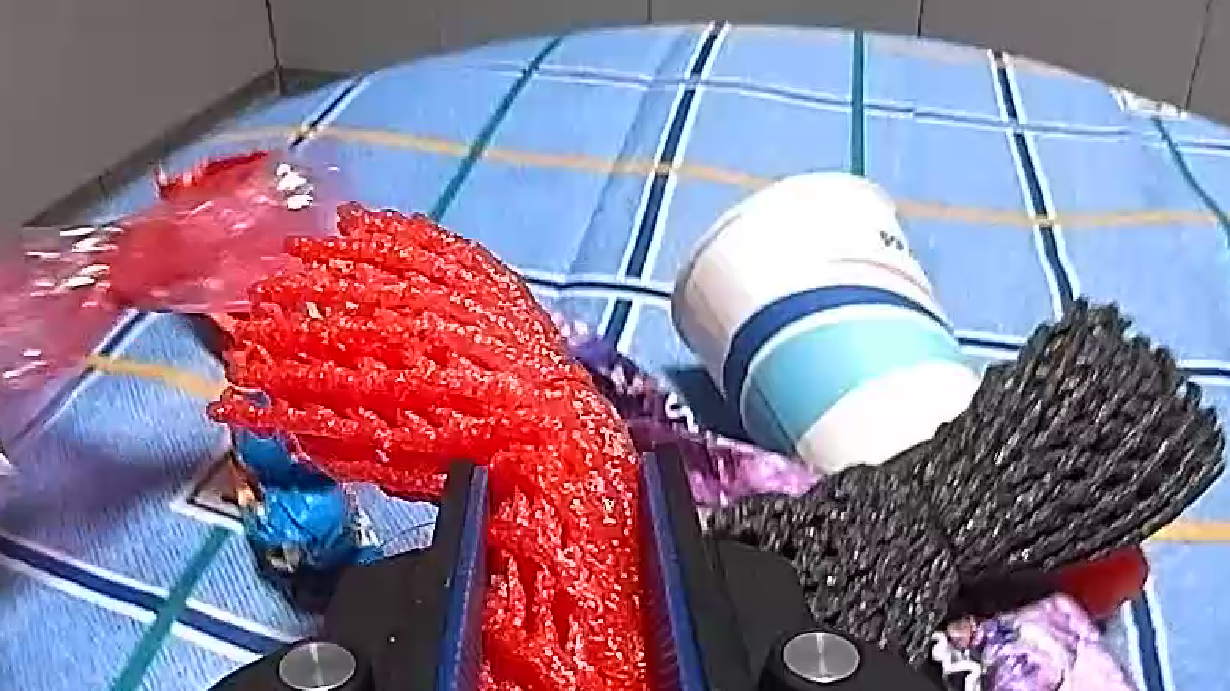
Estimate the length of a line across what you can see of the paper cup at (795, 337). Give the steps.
Physical size ≈ 6.0 cm
Opposite edges: (716, 377), (925, 274)
Size in the image = √((925 − 716)² + (377 − 274)²) = 233 px
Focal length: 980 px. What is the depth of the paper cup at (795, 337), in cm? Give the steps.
Distance = focal length × physical size / size in the image = 980 × 6.0 / 233 = 25.2 cm
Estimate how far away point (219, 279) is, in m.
0.202
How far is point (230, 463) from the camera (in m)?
0.254
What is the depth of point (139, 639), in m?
0.201
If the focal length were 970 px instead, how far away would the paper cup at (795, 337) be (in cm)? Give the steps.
Distance = focal length × physical size / size in the image = 970 × 6.0 / 233 = 25.0 cm
